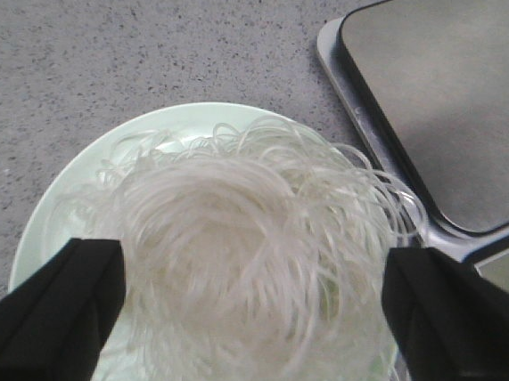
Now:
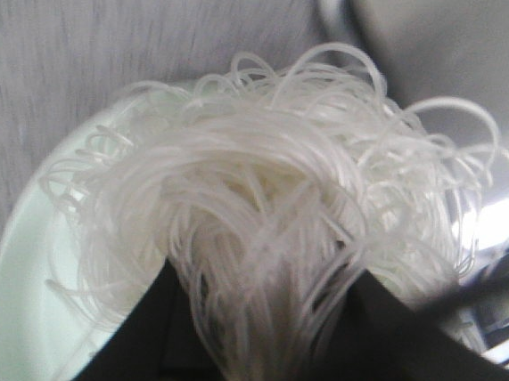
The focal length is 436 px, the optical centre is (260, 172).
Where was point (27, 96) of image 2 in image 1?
[85, 95]
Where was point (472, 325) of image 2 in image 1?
hidden
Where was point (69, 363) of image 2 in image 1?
hidden
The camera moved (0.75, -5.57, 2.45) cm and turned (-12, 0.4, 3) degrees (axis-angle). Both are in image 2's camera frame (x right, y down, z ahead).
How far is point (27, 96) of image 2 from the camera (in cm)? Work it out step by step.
Same point in image 1: (85, 95)
Lens distortion: small
With the camera's turn undone = (85, 95) rotated by (12, -0.4, -3) degrees = (64, 6)
Shift in y = 6 - 96 = -90 px
Pixels from centre = 6 - 172 = -166 px
Depth = (focal length × move down - pixels from centre × move ahead) / shift = (436 × (-5.57) - (-166) × 2.45) / (-90) = (-2428.52 - (-406.7)) / (-90) = -2021.82 / (-90) = 22.5 cm
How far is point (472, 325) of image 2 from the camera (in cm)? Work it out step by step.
Same point in image 1: hidden, so can't triangulate
Estimated depth ≈ 19.7 cm
